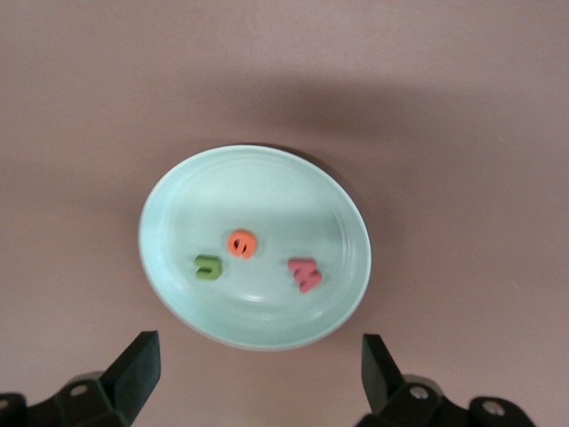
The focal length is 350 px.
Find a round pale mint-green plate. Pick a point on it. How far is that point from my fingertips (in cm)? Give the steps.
Where the fingertips would meet: at (264, 340), depth ≈ 16.4 cm
Round pale mint-green plate: at (261, 190), depth ≈ 28.7 cm
Forward = object depth - fingertip depth = 28.7 - 16.4 = 12.3 cm
Right of the fingertips ≈ -1.0 cm
Down from the fingertips ≈ -8.0 cm
Straight-line distance = √(forward² + right² + down²) = √(12.3² + (-1.0)² + (-8.0)²) = 14.7 cm
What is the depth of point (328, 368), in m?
0.367
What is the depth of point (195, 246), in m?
0.317
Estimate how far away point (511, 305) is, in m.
0.308
